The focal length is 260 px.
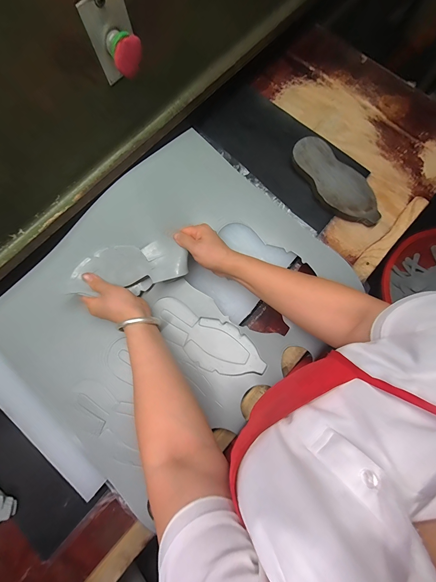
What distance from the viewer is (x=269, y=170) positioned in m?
0.569

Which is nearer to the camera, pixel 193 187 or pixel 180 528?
pixel 180 528

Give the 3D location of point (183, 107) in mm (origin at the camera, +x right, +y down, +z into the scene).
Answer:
(-63, -335, 483)

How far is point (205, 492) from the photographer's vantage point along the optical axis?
0.815 ft

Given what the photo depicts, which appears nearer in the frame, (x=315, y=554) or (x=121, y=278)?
(x=315, y=554)

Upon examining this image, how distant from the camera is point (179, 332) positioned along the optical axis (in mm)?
457

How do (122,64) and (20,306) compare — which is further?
(20,306)

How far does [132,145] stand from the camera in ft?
1.521

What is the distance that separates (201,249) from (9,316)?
1.165 ft

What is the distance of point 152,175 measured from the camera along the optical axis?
1.788 feet

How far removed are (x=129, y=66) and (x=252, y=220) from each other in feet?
0.994

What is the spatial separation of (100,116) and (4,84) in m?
0.131

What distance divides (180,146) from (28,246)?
33.7 centimetres

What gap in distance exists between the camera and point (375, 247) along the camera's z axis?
512 mm

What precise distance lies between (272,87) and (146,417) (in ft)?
2.279

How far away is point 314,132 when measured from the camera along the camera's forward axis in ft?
1.838

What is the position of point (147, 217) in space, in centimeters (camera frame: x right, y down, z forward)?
(-14.7, -15.2, 55.0)

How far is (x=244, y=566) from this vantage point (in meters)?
0.185

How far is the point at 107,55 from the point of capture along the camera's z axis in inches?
13.58

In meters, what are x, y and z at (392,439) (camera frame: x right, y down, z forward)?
(0.128, 0.109, 0.195)

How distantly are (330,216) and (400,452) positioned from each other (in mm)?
437

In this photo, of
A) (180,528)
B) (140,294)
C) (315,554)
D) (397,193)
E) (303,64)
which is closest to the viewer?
(315,554)

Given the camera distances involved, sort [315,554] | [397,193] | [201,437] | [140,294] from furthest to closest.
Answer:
1. [397,193]
2. [140,294]
3. [201,437]
4. [315,554]
